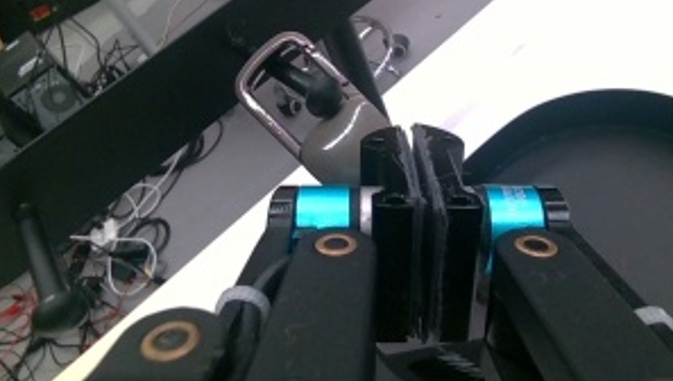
(1) which one is more distant point (x=134, y=221) or point (x=130, y=159)
Solution: Comparing point (x=134, y=221) with point (x=130, y=159), the object at greater depth is point (x=134, y=221).
(2) Camera distance of point (x=520, y=128)? Give it in meters. Roughly is fine.
Solution: Relative to the camera, point (x=520, y=128) sits at a depth of 0.28 m.
(3) how far is point (x=520, y=128) from point (x=26, y=51) in real life
Give it in meters. Roughly is fine.
Solution: distance from point (x=26, y=51) to point (x=520, y=128) is roughly 1.74 m
(4) Find the depth of point (x=62, y=232). Give it in meters. Roughly is fine.
Solution: The photo places point (x=62, y=232) at a depth of 0.12 m.
(5) Looking at this photo, what's the depth of point (x=286, y=230)? Give it in meters. Roughly is fine.
Solution: Measured from the camera, point (x=286, y=230) is 0.09 m away.
(6) i need the depth for point (x=284, y=10)
Give it in meters. Roughly is fine.
Solution: The estimated depth of point (x=284, y=10) from the camera is 0.13 m.
(7) How much is the distance from point (x=62, y=232) to point (x=284, y=10)? Give it in meters. Roughly is fine.
Solution: A straight line from point (x=62, y=232) to point (x=284, y=10) would be 0.08 m long.
(8) camera to point (x=26, y=51) distance pls
Give it in meters. Roughly is fine.
Solution: Point (x=26, y=51) sits 1.58 m from the camera.
